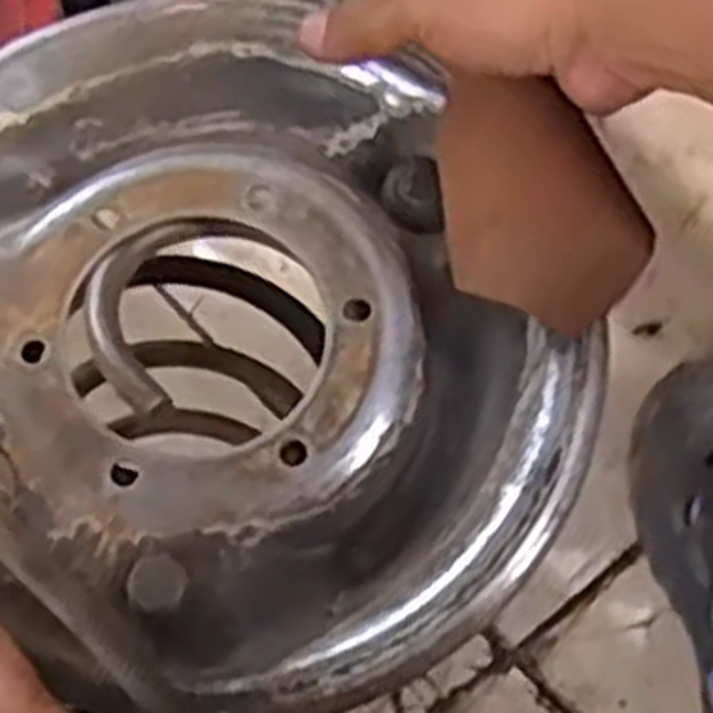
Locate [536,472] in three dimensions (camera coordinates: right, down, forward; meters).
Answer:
(0.058, 0.038, 0.431)

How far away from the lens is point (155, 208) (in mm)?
474

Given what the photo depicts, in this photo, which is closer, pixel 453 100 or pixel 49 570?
pixel 49 570

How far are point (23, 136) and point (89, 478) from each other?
0.14 m

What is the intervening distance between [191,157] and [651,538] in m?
0.37

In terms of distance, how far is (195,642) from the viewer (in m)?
0.42

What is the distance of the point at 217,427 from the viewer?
0.63 metres

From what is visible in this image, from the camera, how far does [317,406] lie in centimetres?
44.7

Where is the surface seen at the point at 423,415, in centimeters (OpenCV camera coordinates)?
(2.3, 2.1, 45.8)

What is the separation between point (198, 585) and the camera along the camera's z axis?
1.382 feet

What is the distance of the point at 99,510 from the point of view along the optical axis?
16.92 inches

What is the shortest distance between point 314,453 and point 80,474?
7.9cm

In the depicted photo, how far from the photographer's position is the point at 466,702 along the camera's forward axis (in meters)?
0.70

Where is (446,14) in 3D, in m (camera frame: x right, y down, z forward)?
(0.028, -0.112, 0.446)

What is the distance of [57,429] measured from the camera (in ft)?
1.45

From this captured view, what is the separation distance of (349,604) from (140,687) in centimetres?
8.3

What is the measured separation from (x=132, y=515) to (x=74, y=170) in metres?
0.15

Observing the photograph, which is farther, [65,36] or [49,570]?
[65,36]

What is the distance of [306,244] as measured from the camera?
1.547 feet

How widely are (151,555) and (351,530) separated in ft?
0.23
